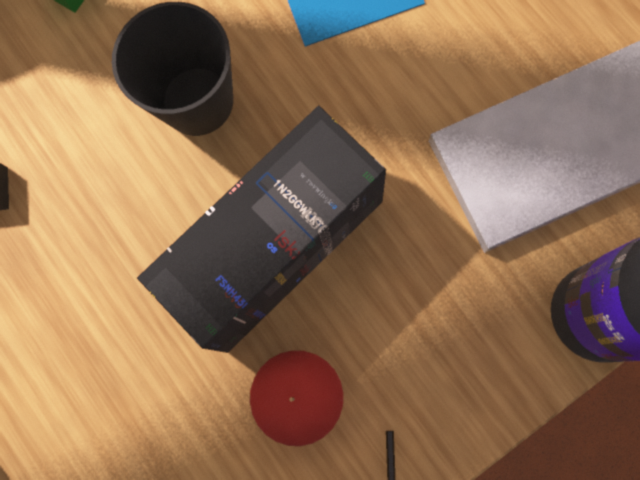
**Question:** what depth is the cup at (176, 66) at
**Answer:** 0.596 m

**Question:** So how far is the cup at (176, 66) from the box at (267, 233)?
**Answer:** 0.198 m

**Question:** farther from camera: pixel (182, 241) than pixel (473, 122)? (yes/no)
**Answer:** No

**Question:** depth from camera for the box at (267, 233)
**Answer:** 0.482 m

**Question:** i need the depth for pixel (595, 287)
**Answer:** 0.450 m

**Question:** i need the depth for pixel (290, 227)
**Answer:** 0.482 m

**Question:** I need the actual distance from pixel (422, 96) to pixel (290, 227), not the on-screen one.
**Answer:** 0.189 m

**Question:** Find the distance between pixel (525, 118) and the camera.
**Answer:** 0.564 m

